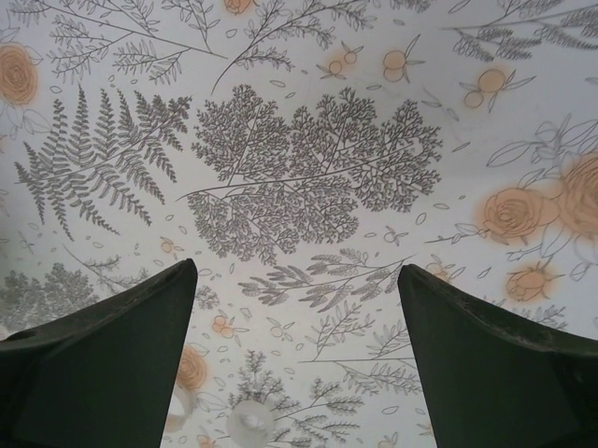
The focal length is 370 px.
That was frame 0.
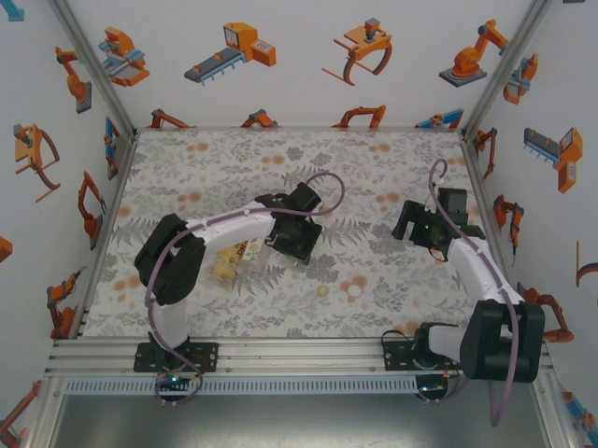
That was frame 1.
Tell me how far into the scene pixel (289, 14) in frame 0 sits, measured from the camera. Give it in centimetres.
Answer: Pixel (289, 14) in frame 0 is at a depth of 19.5cm.
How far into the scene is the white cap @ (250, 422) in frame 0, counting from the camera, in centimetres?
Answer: The range from the camera to the white cap @ (250, 422) in frame 0 is 26.7cm.
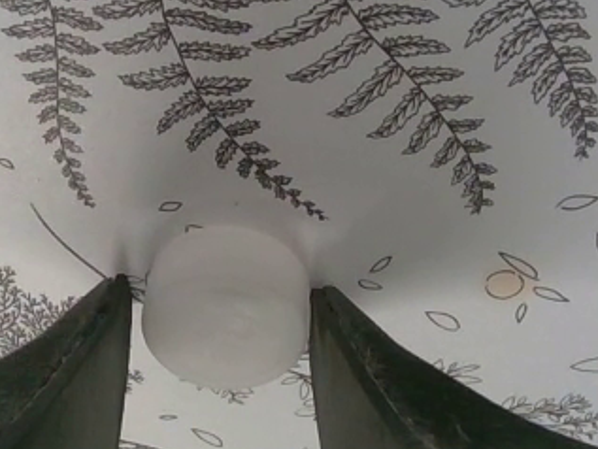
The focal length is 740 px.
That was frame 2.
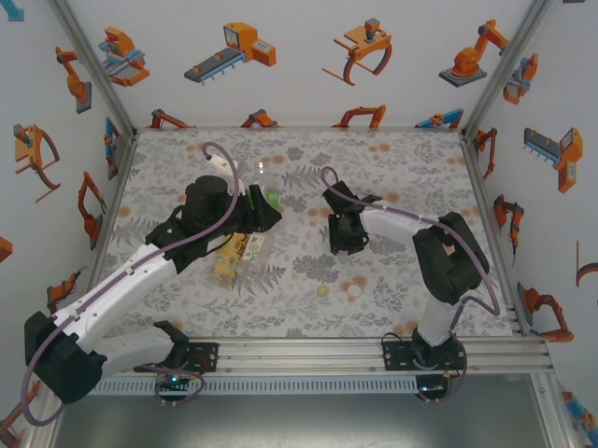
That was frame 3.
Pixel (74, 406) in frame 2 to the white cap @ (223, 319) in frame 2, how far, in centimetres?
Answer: The distance from pixel (74, 406) in frame 2 to the white cap @ (223, 319) in frame 2 is 4.9cm.
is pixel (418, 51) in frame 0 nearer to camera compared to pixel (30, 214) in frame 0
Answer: yes
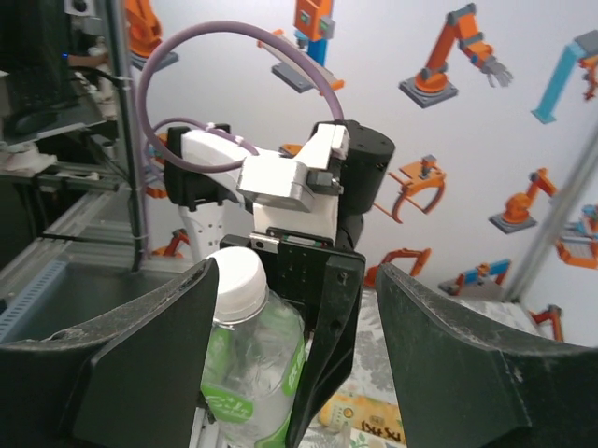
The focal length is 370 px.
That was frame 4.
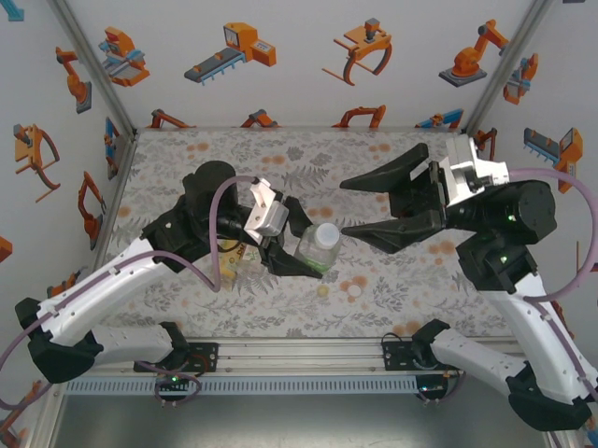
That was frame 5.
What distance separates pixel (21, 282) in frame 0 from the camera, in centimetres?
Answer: In camera coordinates, pixel (21, 282) in frame 0 has a depth of 29.8cm.
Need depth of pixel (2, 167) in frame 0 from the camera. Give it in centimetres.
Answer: The camera is separated from pixel (2, 167) in frame 0 by 27.5cm.
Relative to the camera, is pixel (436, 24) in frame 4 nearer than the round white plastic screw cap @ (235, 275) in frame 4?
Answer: no
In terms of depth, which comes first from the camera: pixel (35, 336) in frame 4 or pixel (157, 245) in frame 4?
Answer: Between pixel (35, 336) in frame 4 and pixel (157, 245) in frame 4, the one closer to the camera is pixel (35, 336) in frame 4.
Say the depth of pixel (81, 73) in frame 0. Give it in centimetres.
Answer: The distance from the camera to pixel (81, 73) in frame 0 is 23.8cm.
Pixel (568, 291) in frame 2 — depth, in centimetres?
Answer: The range from the camera to pixel (568, 291) in frame 2 is 15.1cm.
